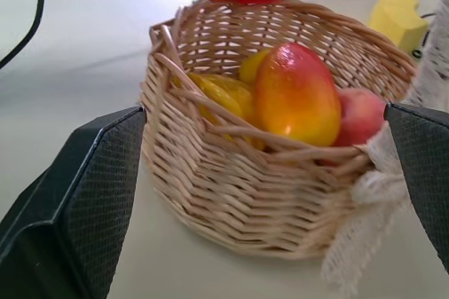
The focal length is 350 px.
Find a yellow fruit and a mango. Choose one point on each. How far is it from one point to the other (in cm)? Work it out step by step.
Yellow fruit: pixel (245, 75), depth ≈ 30.6 cm
Mango: pixel (296, 98), depth ≈ 22.6 cm
Offset across the image ≈ 3.7 cm
Depth offset = 30.6 - 22.6 = 8.0 cm
Distance = √(offset across the image² + depth offset²) = √(3.7² + 8.0²) = 8.8 cm
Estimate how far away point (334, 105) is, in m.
0.234
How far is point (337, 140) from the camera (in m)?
0.244
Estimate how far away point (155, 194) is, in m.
0.254
